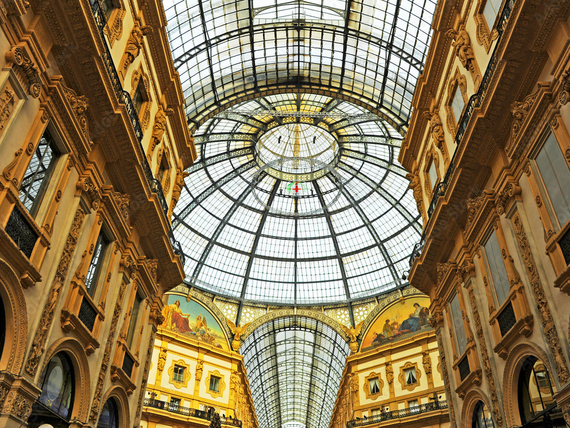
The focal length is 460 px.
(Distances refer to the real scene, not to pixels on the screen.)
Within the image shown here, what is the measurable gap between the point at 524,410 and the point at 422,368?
75.2 feet

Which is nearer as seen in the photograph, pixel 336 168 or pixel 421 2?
pixel 421 2

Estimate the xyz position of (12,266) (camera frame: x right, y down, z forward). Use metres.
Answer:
(-6.19, 1.18, 10.55)

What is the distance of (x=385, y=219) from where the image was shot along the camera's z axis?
44237 mm

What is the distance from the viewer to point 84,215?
1441 centimetres

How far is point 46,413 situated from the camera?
12.2 meters

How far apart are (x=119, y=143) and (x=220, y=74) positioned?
1768cm

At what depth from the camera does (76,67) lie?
13.2 metres

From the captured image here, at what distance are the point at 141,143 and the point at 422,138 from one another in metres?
13.6

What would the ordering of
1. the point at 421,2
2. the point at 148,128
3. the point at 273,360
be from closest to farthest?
1. the point at 148,128
2. the point at 421,2
3. the point at 273,360

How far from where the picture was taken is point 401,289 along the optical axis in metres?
42.5

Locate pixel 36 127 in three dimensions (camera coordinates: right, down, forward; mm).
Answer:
(-6113, -2122, 11428)

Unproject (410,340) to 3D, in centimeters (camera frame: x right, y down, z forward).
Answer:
(1013, 1018, 3701)

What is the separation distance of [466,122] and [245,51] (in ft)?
61.5

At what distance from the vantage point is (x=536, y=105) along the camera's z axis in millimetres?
12160

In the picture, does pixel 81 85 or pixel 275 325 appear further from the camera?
pixel 275 325

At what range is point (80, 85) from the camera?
13637 millimetres

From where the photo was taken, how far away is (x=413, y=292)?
1636 inches

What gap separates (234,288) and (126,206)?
30.0 m

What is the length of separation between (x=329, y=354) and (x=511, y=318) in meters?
42.6

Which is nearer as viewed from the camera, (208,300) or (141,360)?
(141,360)

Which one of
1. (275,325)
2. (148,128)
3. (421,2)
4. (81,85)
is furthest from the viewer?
(275,325)

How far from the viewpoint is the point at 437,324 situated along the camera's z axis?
2133 cm
